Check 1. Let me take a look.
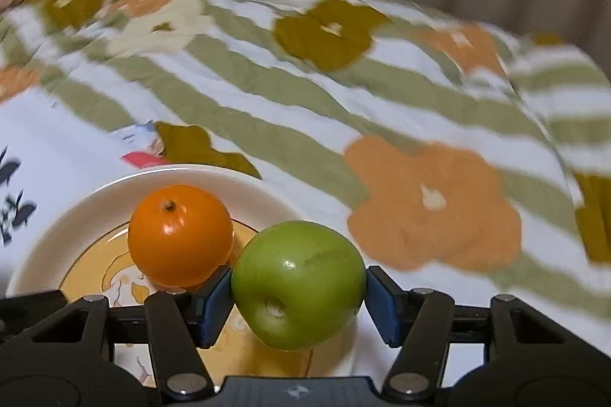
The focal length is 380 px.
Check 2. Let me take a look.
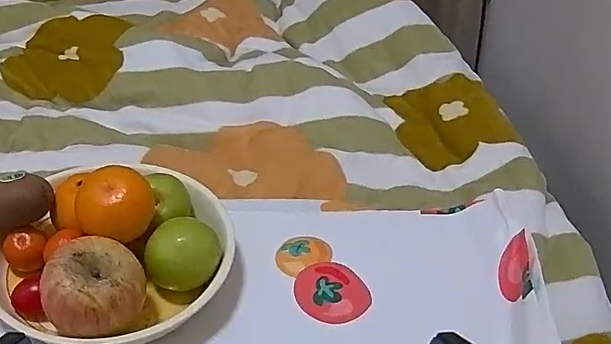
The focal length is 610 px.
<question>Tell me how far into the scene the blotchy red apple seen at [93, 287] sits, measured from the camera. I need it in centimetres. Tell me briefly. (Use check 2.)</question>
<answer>Roughly 38.5 cm from the viewpoint.</answer>
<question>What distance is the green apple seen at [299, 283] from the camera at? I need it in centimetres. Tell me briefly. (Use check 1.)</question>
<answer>Roughly 11.9 cm.</answer>
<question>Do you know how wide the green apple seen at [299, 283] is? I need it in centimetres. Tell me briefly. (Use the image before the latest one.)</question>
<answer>roughly 4.7 cm</answer>
